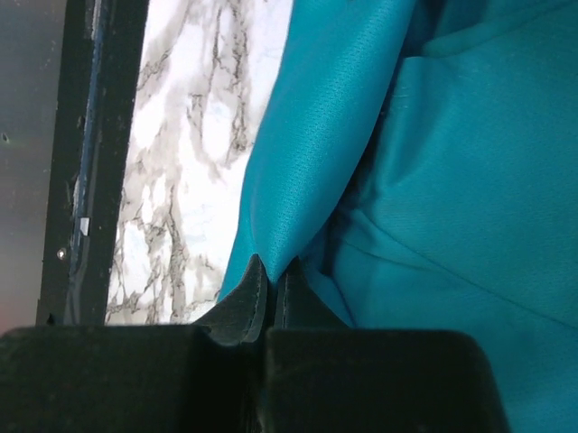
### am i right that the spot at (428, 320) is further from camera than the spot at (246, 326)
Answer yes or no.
yes

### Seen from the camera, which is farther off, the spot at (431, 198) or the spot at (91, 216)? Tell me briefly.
Probably the spot at (91, 216).

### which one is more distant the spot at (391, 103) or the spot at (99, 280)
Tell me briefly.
The spot at (99, 280) is more distant.

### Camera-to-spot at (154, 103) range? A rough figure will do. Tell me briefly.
It's roughly 0.25 m from the lens.

